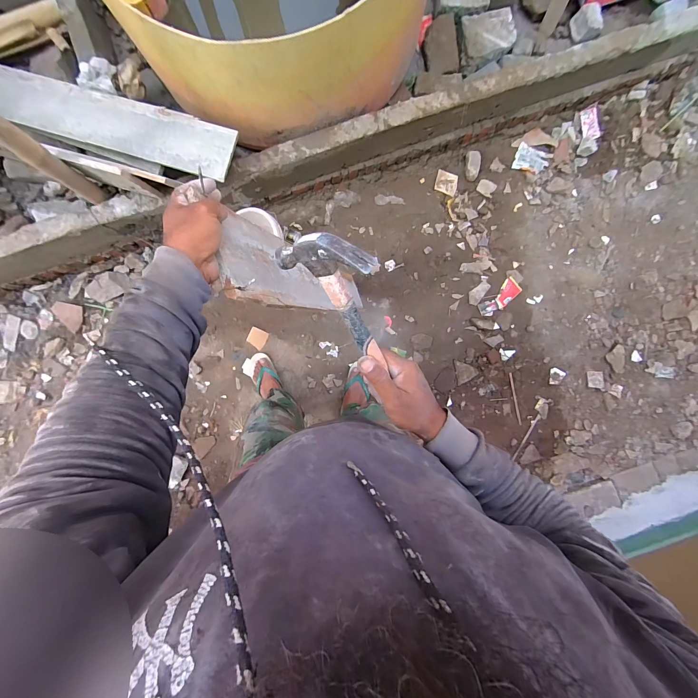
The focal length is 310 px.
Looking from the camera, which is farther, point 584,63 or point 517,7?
point 517,7

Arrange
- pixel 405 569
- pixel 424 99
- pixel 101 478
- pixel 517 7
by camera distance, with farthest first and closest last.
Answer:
pixel 517 7, pixel 424 99, pixel 101 478, pixel 405 569

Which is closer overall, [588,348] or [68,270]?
[68,270]

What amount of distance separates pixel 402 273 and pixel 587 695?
4.549ft

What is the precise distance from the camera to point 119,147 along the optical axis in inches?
40.59

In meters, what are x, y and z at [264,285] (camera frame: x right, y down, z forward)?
(-0.138, -0.105, 0.509)

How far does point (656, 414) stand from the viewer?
1.519 meters

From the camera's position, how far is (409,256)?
1.425 m

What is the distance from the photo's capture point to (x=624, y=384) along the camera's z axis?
4.844 feet

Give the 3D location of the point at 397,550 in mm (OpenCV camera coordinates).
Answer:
(33, 137, 211)

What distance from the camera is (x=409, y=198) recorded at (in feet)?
4.644

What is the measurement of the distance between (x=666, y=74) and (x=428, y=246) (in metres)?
1.217

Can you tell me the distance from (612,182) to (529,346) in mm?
830

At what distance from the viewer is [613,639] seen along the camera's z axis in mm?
188

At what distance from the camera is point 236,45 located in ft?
2.616

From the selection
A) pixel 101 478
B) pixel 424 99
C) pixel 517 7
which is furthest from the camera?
pixel 517 7

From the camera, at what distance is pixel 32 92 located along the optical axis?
107.8cm

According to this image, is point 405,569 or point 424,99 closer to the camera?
point 405,569

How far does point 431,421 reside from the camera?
0.398 m

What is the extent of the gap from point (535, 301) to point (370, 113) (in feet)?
3.494

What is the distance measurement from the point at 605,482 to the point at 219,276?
1.921 m

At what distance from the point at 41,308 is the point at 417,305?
1.696m

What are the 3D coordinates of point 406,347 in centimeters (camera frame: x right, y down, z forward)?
(26.9, -0.8, 144.7)
